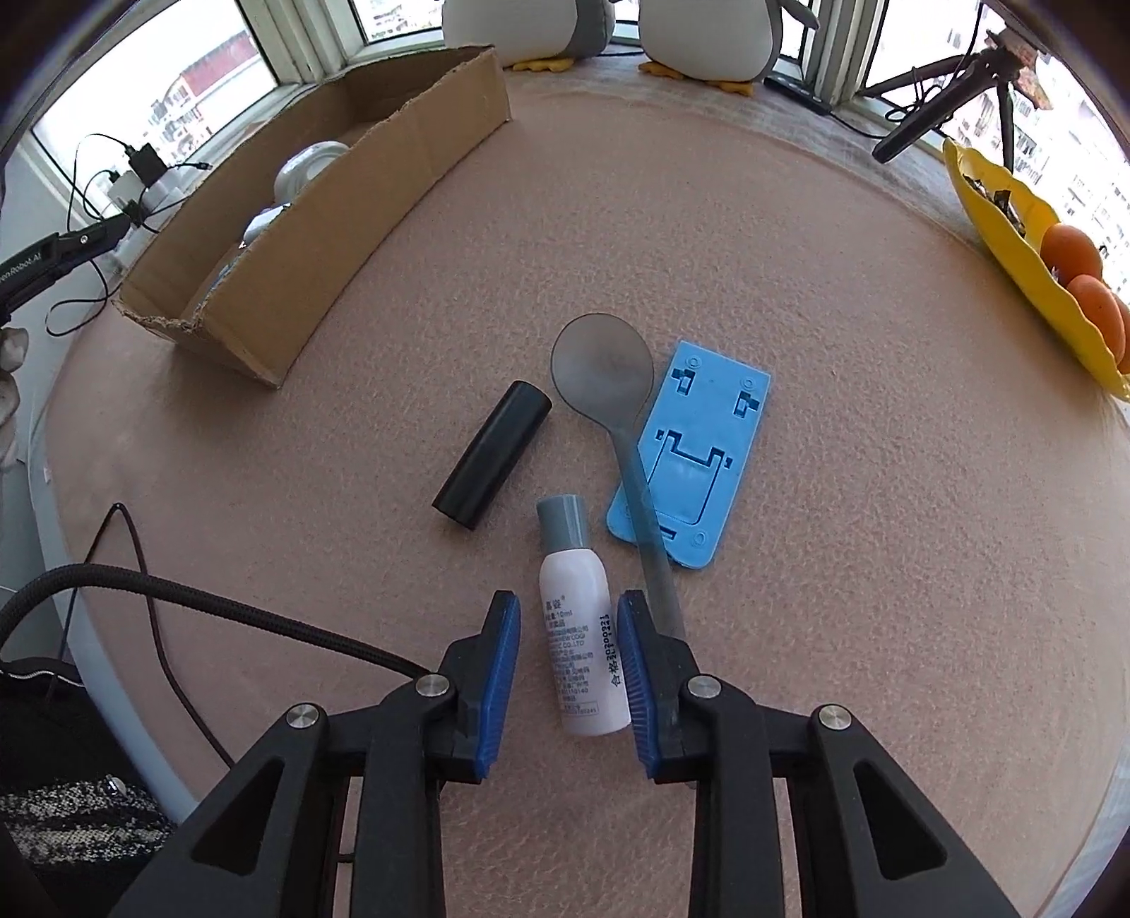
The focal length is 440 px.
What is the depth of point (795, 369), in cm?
15.2
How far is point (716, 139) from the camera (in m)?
0.204
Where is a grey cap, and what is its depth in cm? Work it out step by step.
Pixel: (563, 524)
Opposite edges: (558, 494), (567, 548)
Size in pixels = √((567 - 558)² + (548 - 494)²) = 55 px
Physical size ≈ 1.6 cm
Distance from the camera = focal length × physical size / size in pixels = 440 × 1.6 / 55 = 12.8 cm
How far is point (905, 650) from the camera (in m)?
0.118
